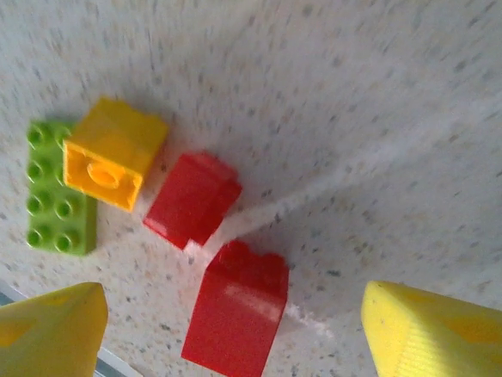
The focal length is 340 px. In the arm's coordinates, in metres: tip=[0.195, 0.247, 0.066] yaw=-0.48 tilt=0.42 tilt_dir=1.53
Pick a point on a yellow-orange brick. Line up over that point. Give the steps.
Yellow-orange brick: at (115, 153)
Going straight down, the gripper lands at: (255, 247)
Error right in the image ≈ -0.050 m
Error up in the image ≈ 0.040 m
Image right, in the arm's axes = (cos(yaw), sin(yaw)) = (cos(-0.48), sin(-0.48)) = (0.887, -0.462)
Image up, in the arm's axes = (-sin(yaw), cos(yaw)) = (0.462, 0.887)
Move = error right * image right + error up * image up = -0.050 * (0.887, -0.462) + 0.040 * (0.462, 0.887) = (-0.026, 0.059) m
Goal = tip + move = (0.195, 0.247) + (-0.026, 0.059) = (0.169, 0.306) m
Length of the move = sqrt((-0.026)^2 + 0.059^2) = 0.064 m
Lined up before the move (within 0.02 m)? 0.064 >= 0.02, so no
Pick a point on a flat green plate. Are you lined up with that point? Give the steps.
Flat green plate: at (59, 188)
Going straight down, the gripper lands at: (255, 247)
Error right in the image ≈ -0.093 m
Error up in the image ≈ 0.024 m
Image right, in the arm's axes = (cos(yaw), sin(yaw)) = (cos(-0.48), sin(-0.48)) = (0.887, -0.462)
Image up, in the arm's axes = (-sin(yaw), cos(yaw)) = (0.462, 0.887)
Move = error right * image right + error up * image up = -0.093 * (0.887, -0.462) + 0.024 * (0.462, 0.887) = (-0.071, 0.064) m
Goal = tip + move = (0.195, 0.247) + (-0.071, 0.064) = (0.124, 0.311) m
Length of the move = sqrt((-0.071)^2 + 0.064^2) = 0.096 m
Lined up (within 0.02 m)? 0.096 >= 0.02, so no
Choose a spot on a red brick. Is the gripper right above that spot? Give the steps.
Red brick: at (235, 312)
Going straight down, the gripper lands at: (255, 247)
Error right in the image ≈ -0.005 m
Error up in the image ≈ -0.017 m
Image right, in the arm's axes = (cos(yaw), sin(yaw)) = (cos(-0.48), sin(-0.48)) = (0.887, -0.462)
Image up, in the arm's axes = (-sin(yaw), cos(yaw)) = (0.462, 0.887)
Move = error right * image right + error up * image up = -0.005 * (0.887, -0.462) + (-0.017) * (0.462, 0.887) = (-0.012, -0.013) m
Goal = tip + move = (0.195, 0.247) + (-0.012, -0.013) = (0.183, 0.234) m
Length of the move = sqrt((-0.012)^2 + (-0.013)^2) = 0.018 m
Lined up (within 0.02 m)? 0.018 < 0.02, so yes
